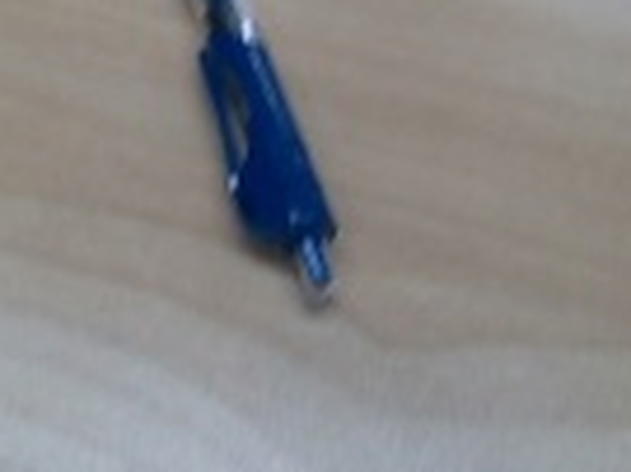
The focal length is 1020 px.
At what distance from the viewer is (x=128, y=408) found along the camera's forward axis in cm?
16.9

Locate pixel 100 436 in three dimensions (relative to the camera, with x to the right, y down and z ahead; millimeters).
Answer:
(-35, 33, 166)

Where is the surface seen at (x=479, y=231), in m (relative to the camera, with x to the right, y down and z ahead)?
(0.029, -0.001, 0.188)

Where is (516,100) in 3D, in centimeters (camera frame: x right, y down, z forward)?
(3.9, -2.7, 20.4)

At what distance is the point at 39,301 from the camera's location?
0.586 ft

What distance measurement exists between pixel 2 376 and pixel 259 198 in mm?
54

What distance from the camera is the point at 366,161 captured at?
19.6cm

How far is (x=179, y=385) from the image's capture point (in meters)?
0.171

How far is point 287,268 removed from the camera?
18.3 cm

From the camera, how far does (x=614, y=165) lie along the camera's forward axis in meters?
0.196

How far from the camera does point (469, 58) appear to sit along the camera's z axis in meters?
0.210

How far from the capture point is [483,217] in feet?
0.621

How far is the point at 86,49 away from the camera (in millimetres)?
210
